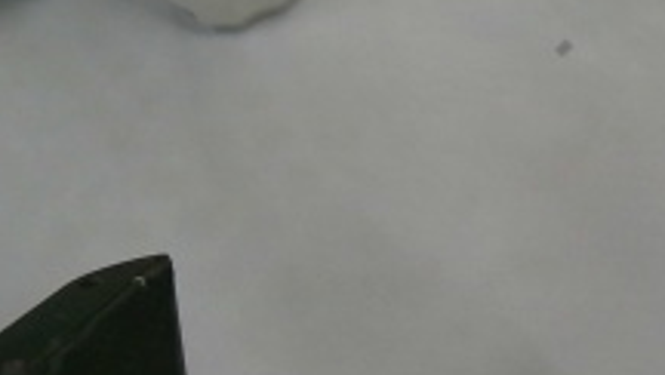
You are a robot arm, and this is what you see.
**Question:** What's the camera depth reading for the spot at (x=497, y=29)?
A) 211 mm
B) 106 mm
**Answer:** A) 211 mm

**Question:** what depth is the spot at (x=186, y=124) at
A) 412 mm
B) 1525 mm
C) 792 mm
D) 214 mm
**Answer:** D) 214 mm

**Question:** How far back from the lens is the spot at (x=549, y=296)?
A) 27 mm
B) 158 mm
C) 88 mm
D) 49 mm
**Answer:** B) 158 mm

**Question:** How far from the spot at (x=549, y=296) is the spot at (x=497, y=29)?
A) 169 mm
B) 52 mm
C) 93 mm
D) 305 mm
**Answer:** C) 93 mm

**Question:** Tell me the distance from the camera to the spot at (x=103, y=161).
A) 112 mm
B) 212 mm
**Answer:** B) 212 mm

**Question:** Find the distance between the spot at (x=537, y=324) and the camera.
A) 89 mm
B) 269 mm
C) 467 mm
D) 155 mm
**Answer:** D) 155 mm

